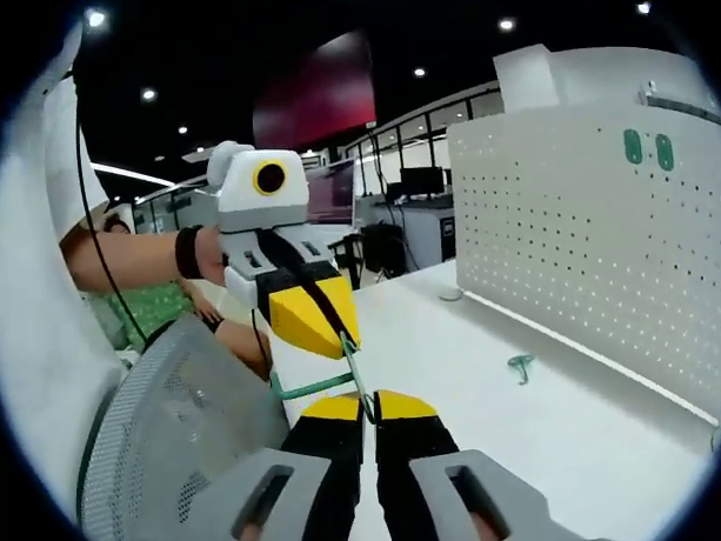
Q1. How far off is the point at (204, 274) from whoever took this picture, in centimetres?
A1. Roughly 22.6cm.

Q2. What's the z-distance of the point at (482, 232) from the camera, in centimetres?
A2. Roughly 43.8cm.

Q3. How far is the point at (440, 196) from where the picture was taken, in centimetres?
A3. Roughly 300.2cm.

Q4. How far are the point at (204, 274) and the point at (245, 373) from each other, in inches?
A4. Roughly 6.0in.

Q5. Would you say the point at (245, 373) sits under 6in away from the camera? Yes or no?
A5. No.

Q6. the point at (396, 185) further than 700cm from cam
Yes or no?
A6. No.

